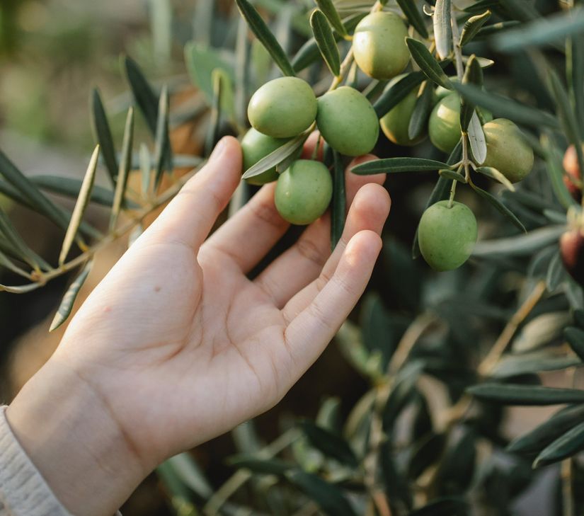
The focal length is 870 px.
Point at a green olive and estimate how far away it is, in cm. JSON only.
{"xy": [447, 235], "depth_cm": 31.8}
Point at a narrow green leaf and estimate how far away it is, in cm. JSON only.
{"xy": [122, 168], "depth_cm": 38.5}
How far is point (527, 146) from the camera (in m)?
0.320
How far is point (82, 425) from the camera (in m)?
0.360
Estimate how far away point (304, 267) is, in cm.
43.0
